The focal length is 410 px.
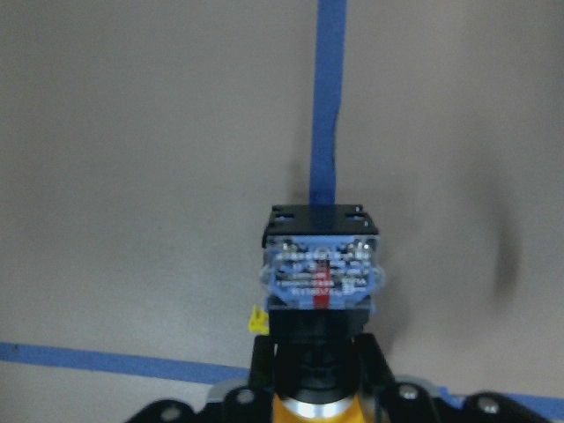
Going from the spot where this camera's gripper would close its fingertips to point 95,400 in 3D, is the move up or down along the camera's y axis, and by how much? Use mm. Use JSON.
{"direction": "down", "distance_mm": 31}

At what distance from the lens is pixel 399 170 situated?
153mm

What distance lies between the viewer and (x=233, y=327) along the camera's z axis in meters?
0.174

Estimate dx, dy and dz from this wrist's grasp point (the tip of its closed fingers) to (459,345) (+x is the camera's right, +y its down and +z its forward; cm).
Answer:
(5.8, -0.5, 0.2)

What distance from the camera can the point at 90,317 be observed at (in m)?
0.184

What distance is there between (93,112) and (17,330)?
0.361ft

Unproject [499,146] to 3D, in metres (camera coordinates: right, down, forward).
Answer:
(0.078, -0.024, 0.147)

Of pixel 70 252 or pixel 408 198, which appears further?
pixel 70 252

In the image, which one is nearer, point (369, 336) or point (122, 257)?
point (369, 336)

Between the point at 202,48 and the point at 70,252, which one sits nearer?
the point at 202,48

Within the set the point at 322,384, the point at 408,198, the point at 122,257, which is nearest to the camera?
the point at 322,384

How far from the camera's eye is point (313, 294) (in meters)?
0.128

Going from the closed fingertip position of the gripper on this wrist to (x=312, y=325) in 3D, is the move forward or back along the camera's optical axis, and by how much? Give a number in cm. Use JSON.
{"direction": "back", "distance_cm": 3.0}

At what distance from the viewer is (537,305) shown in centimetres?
15.5

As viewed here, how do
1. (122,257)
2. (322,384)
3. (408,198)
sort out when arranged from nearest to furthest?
(322,384), (408,198), (122,257)

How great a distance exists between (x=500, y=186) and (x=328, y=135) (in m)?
0.066

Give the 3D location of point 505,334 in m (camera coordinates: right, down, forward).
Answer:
(0.087, 0.047, 0.159)

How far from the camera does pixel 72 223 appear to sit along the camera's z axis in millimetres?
177

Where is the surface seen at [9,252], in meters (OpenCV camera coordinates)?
(-0.124, 0.018, 0.184)

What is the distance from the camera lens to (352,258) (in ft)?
0.414

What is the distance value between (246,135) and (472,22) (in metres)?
0.089

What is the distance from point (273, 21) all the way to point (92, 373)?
17.2cm

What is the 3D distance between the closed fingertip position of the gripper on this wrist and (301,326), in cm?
3.7

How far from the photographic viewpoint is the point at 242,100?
156mm

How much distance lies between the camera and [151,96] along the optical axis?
16.1 centimetres

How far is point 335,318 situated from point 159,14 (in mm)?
129

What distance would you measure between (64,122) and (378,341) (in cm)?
15.7
